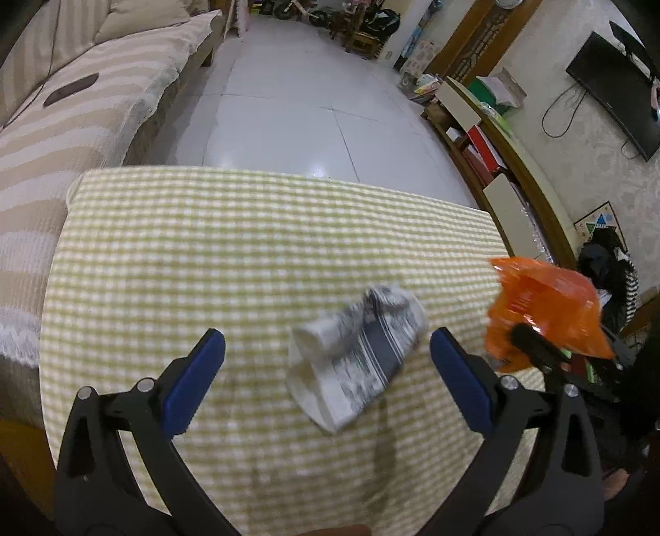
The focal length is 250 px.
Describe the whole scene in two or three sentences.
Two dark gripper arms with blue pads reach over a table covered in a green and white checked cloth, with a crumpled white and grey patterned cloth or paper item between them. An orange plastic bag is at the right. Behind the table are a striped sofa, a pale tiled floor, a wooden cabinet and a wall-mounted screen.
Estimate how far from the lens the checked tablecloth at [206, 256] is. In centimeters, please.
16.7cm from the camera.
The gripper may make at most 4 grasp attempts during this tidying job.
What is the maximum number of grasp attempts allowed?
4 attempts
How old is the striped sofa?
The photo can't tell me that.
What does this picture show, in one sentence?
It shows a living room seen from above a checked table, where blue-padded gripper jaws are on either side of a crumpled patterned item.
